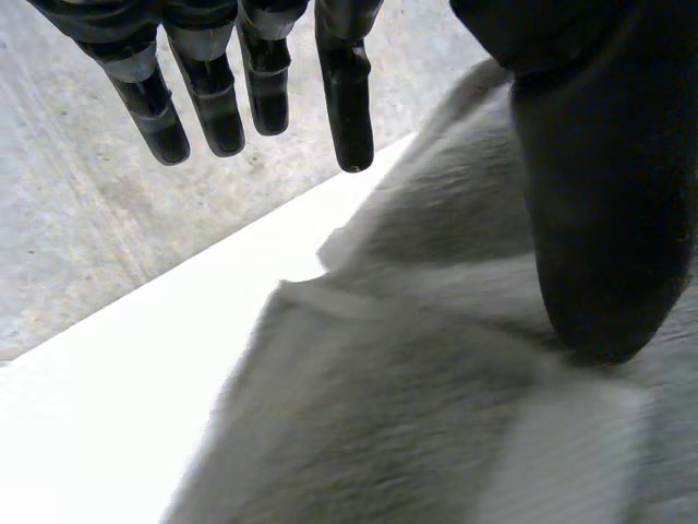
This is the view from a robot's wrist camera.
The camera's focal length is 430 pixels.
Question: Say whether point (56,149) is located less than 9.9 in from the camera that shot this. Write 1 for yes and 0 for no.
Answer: 0

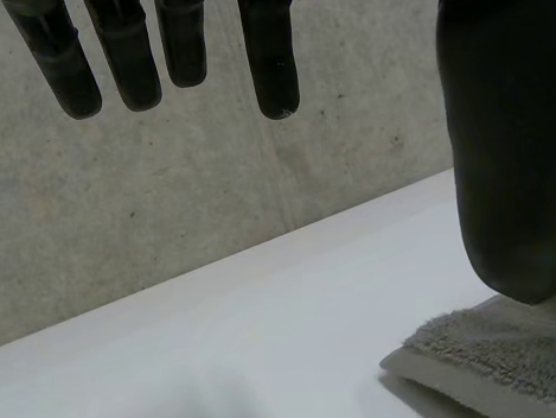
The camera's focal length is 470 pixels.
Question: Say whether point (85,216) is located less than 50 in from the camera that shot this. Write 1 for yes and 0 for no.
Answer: 1

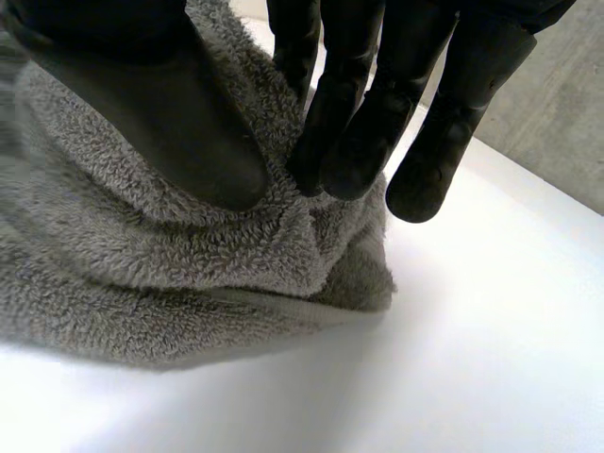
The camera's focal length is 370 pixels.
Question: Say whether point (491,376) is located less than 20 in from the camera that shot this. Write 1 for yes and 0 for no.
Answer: 1

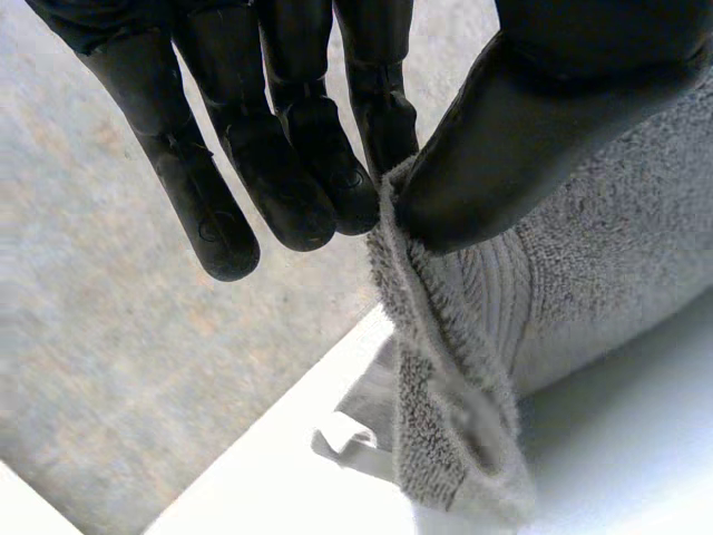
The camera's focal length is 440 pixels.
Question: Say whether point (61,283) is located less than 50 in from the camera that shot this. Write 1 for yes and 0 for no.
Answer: 1

